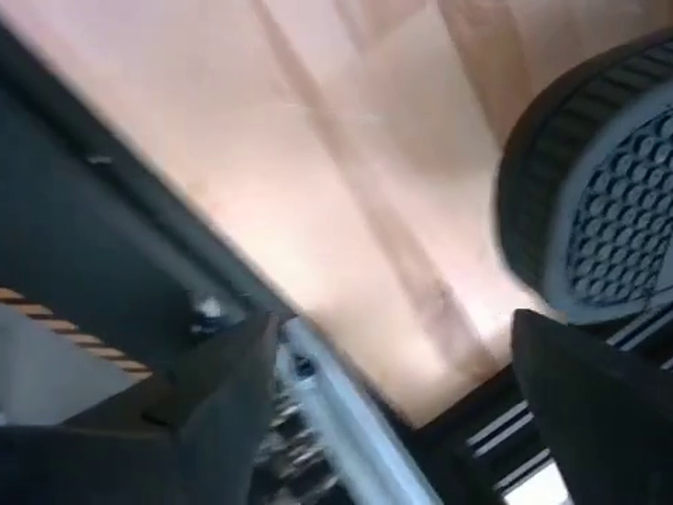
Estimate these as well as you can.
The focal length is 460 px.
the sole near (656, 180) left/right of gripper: right
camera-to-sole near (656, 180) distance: 108 millimetres
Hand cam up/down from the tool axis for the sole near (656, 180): up
